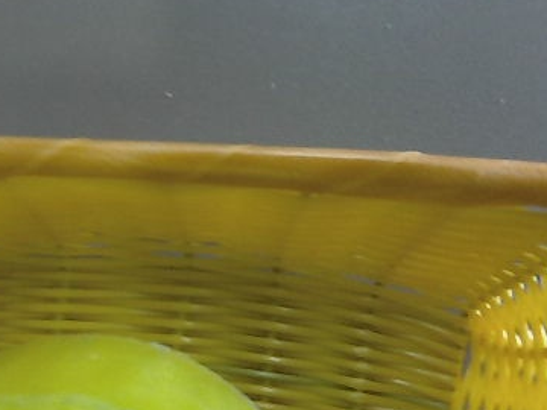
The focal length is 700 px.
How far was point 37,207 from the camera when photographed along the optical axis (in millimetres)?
207

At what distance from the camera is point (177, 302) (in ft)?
0.782

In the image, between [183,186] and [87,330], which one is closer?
[183,186]

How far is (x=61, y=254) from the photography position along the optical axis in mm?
238

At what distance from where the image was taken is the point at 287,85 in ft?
0.835

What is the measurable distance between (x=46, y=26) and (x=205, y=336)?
0.424 feet

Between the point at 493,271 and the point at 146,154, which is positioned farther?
the point at 493,271

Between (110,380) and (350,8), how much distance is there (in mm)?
183

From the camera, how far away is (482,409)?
227 millimetres

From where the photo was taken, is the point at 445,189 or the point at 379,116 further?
the point at 379,116

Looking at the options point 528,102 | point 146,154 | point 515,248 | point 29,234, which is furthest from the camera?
point 528,102

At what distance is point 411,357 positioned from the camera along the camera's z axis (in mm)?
236

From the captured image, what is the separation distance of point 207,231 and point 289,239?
2.6 cm

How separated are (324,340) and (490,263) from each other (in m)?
0.060

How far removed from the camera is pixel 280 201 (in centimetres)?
19.6

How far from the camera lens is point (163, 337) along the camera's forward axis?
23.6cm

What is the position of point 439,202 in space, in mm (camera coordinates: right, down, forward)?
(44, -1, 188)

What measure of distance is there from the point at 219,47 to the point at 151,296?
0.093m

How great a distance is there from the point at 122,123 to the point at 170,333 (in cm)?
7.8

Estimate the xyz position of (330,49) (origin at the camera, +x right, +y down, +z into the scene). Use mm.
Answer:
(20, -56, 255)

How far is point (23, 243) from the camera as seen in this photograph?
0.235 meters

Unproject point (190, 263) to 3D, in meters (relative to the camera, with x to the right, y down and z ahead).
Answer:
(-0.028, 0.020, 0.238)

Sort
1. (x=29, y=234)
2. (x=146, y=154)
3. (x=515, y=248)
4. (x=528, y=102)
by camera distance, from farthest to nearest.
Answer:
(x=528, y=102)
(x=29, y=234)
(x=515, y=248)
(x=146, y=154)
